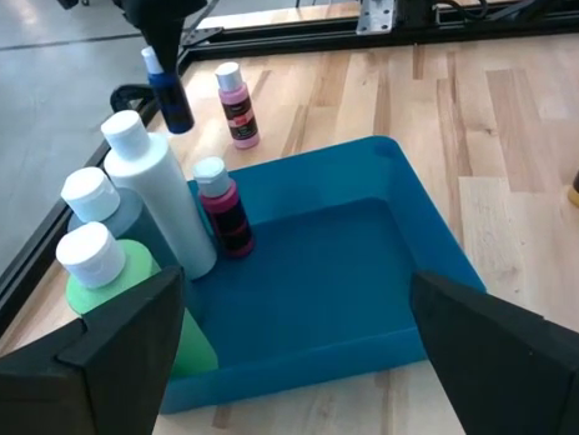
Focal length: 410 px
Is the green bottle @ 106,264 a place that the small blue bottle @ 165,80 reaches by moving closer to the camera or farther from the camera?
closer
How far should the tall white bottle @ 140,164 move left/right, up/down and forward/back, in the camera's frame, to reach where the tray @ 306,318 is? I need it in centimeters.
12.1 to the right, then 11.9 down, then 4.8 forward
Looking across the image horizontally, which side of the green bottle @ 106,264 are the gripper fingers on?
right
